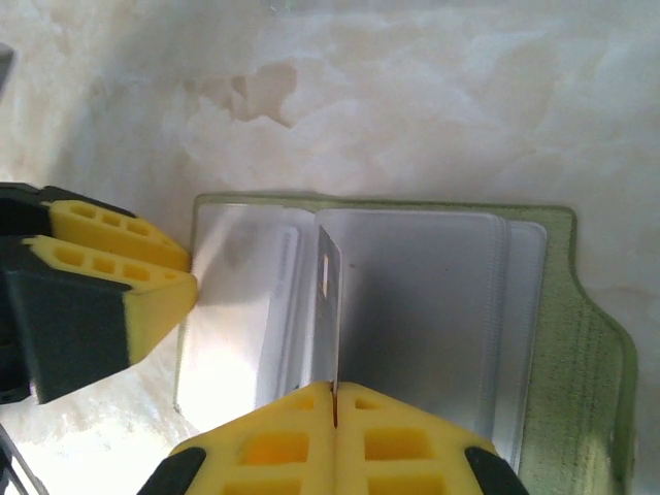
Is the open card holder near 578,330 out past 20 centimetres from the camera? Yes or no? No
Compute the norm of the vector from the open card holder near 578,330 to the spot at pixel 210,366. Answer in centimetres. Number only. 14.8
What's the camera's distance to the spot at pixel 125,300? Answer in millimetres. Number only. 144
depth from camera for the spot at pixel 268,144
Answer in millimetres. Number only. 174
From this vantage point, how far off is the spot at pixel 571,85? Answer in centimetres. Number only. 11.3
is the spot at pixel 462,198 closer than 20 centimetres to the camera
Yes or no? Yes
